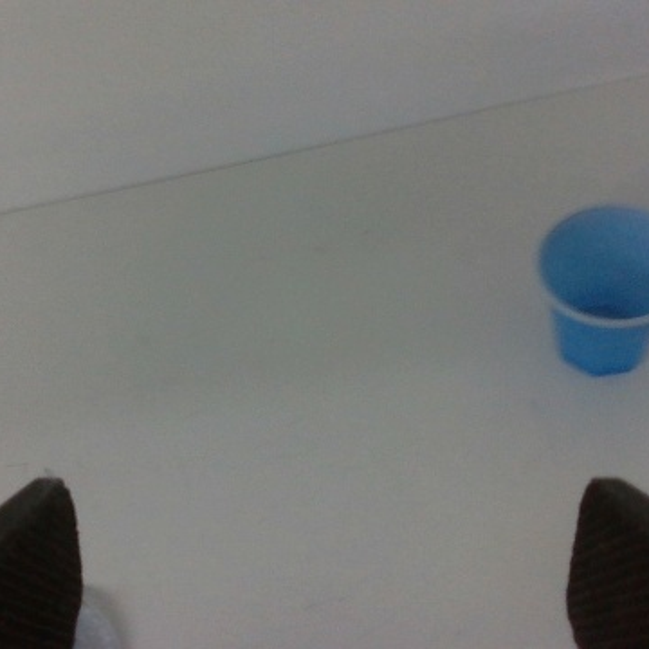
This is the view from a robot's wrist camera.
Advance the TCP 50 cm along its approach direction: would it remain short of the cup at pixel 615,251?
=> nope
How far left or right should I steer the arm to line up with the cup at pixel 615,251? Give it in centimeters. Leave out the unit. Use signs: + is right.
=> +16
